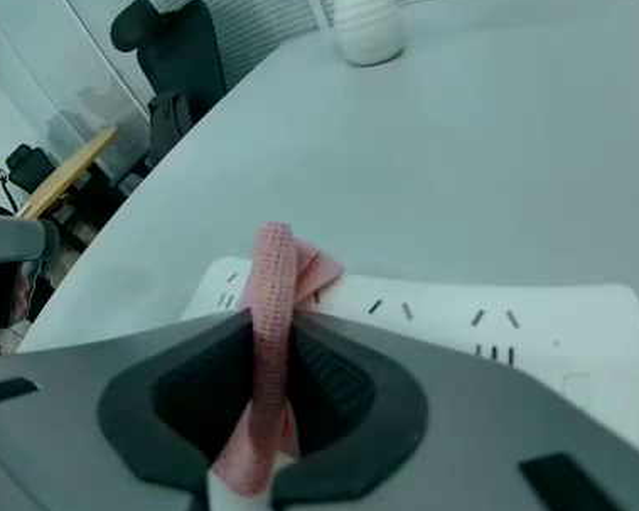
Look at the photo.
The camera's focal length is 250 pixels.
nearest pick (point 358,225, point 435,53) = Point 358,225.
real distance the power strip at 481,319 to the pink cloth at 275,268 = 8.5 cm.
viewer distance to the pink cloth at 275,268 = 9.5 cm.
viewer distance to point 282,398 = 10.6 cm.
sensor-to-power strip at 481,319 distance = 10.1 cm.
distance camera to point 390,186 = 18.6 cm.
